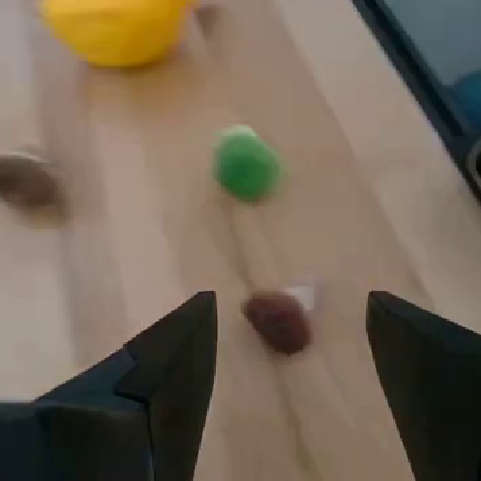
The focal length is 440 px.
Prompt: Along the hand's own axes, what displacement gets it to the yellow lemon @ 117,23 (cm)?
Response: Shift 7.3cm left, 8.2cm up and 12.7cm forward.

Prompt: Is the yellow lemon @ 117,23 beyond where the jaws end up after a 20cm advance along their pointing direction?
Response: no

